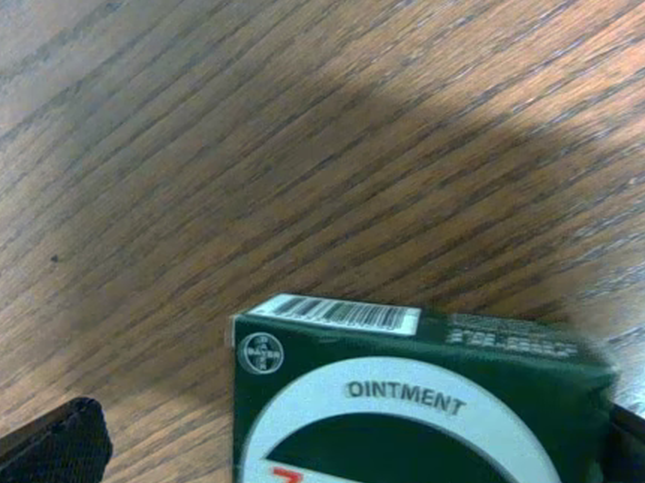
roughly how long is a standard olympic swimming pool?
50 metres

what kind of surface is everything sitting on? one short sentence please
it's a brown surface with a streaky wood grain.

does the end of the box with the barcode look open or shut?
shut

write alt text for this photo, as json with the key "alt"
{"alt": "a dark green and white ointment box at the bottom of the view, on a brown wood-grain surface, with dark gripper tips at the edges"}

whats the distance to the ungripped ointment box located at (419, 405) from the gripper fingers
2.6 cm

